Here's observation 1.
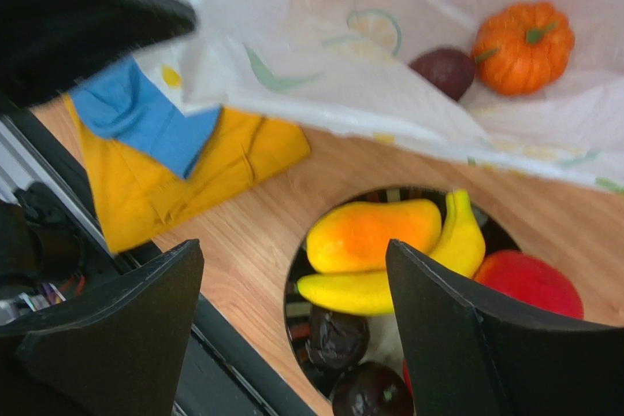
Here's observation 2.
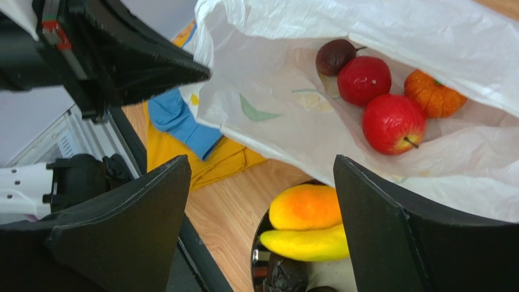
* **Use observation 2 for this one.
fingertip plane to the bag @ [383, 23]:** 14.0 centimetres
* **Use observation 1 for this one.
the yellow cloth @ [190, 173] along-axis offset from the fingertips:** 20.4 centimetres
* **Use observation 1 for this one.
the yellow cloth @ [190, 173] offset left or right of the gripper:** 11.3 centimetres to the left
